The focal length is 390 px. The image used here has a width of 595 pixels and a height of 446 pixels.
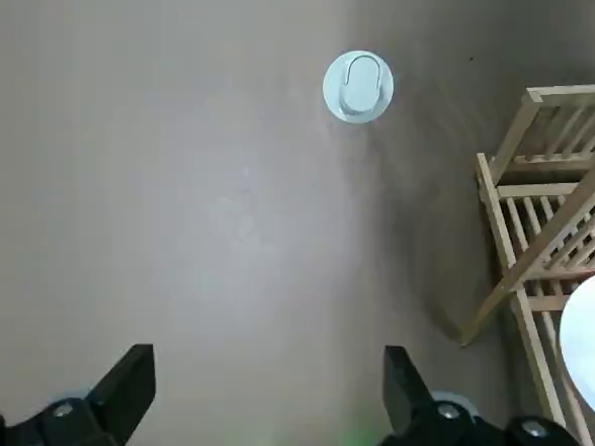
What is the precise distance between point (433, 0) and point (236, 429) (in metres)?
0.729

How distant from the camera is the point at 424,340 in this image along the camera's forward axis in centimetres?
62.6

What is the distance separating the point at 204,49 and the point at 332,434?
645 millimetres

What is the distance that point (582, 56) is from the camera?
528mm

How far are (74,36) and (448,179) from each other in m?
0.566

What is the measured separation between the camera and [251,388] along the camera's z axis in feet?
2.154

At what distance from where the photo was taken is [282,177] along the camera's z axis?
577 millimetres

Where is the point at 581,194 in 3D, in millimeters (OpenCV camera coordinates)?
(236, -24, 327)

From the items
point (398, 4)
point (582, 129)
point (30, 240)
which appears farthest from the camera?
point (30, 240)

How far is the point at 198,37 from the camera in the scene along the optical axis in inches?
21.09

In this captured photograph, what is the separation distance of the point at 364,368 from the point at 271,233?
0.272 m

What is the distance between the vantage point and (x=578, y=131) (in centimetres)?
49.2

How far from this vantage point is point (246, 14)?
1.729 ft

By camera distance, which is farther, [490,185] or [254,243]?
[254,243]

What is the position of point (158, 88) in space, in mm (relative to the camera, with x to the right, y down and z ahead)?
(-197, -191, 552)

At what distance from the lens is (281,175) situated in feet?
1.890

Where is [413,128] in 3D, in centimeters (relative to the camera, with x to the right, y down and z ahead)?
(16.3, -13.3, 55.6)

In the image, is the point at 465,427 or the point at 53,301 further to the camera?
the point at 53,301

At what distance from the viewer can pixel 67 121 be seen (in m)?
0.566

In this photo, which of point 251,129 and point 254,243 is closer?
point 251,129

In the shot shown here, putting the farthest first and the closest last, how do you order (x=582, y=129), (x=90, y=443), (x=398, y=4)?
(x=398, y=4), (x=582, y=129), (x=90, y=443)

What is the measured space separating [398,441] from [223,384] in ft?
2.097

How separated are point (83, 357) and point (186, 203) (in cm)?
32.8
